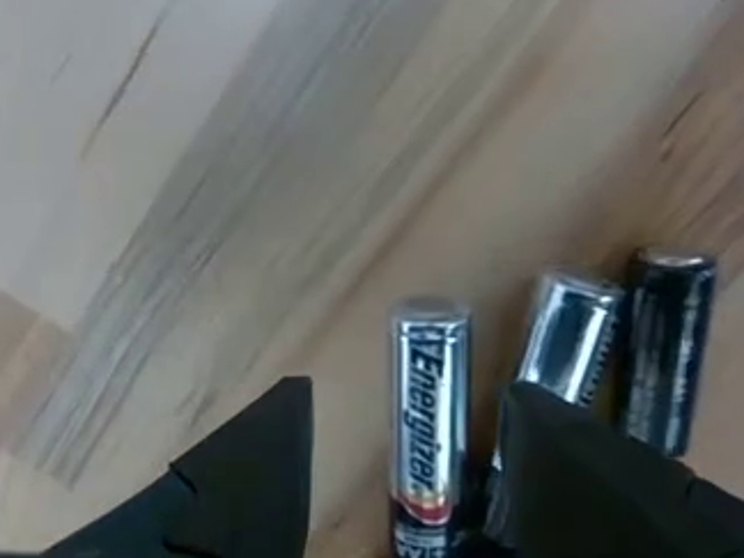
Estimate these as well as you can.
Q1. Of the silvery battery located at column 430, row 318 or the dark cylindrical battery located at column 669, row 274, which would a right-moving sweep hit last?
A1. the dark cylindrical battery

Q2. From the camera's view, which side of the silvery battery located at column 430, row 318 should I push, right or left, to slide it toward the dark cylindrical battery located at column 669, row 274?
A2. left

